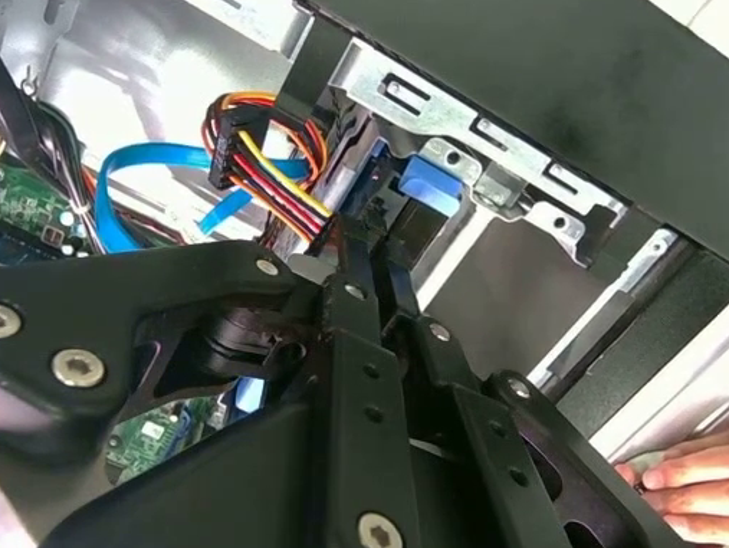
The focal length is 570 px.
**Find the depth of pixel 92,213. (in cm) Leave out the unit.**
24.5

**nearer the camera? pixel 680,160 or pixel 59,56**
pixel 680,160

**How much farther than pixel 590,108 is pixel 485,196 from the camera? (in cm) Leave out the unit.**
2.9

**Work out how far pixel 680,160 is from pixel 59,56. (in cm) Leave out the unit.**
28.6

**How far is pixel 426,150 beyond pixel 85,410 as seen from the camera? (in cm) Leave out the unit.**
8.7

